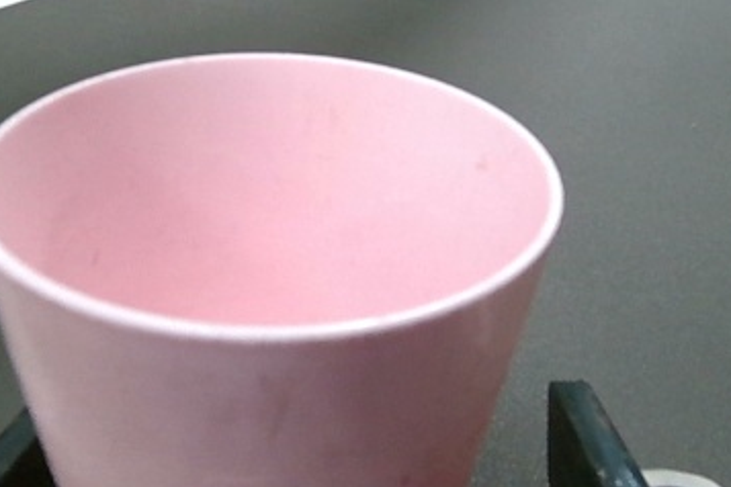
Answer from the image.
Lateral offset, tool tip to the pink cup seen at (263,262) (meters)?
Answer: Left by 0.010m
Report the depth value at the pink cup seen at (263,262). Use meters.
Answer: 0.147m
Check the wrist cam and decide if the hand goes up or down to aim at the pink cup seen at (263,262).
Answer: Up
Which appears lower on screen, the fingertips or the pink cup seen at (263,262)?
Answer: The fingertips
